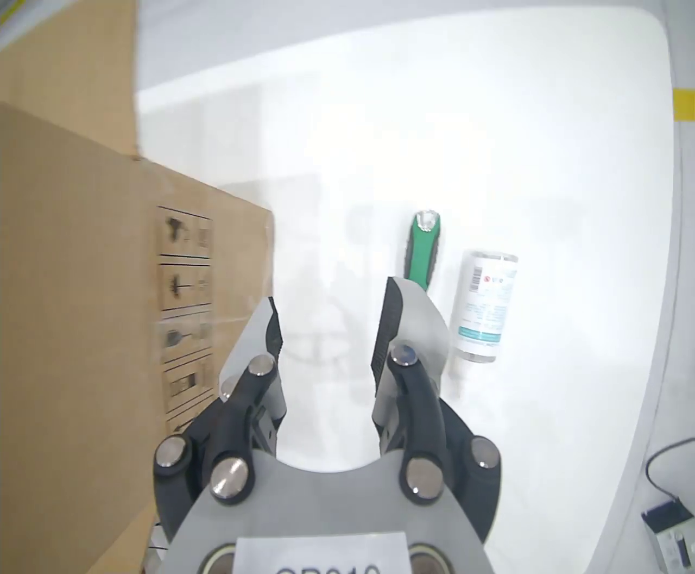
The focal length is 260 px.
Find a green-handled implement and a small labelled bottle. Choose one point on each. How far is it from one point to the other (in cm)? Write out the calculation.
Green-handled implement: pixel (423, 256), depth: about 23.8 cm
Small labelled bottle: pixel (486, 306), depth: about 22.0 cm
Offset in the image plane: about 6.5 cm
Depth offset = 23.8 - 22.0 = 1.8 cm
Total distance = sqrt(offset in the image plane^2 + depth offset^2) = sqrt(6.5^2 + 1.8^2) = 6.7 cm
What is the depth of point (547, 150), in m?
0.22
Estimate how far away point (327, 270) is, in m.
0.30
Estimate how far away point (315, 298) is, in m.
0.31
